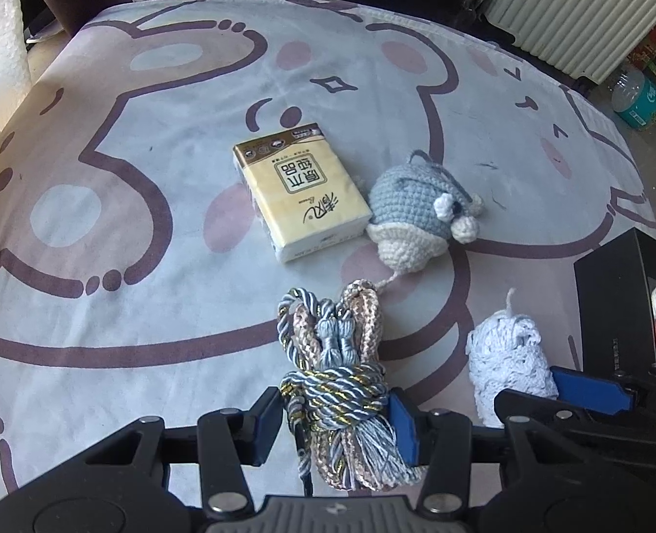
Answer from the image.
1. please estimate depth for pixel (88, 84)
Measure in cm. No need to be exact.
roughly 24 cm
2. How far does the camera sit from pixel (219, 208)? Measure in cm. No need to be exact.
roughly 21 cm
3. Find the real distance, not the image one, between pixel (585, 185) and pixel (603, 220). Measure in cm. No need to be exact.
roughly 4 cm
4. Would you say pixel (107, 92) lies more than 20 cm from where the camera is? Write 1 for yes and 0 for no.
1
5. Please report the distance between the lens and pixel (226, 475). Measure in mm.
roughly 65 mm
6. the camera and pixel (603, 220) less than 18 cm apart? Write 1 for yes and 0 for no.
0
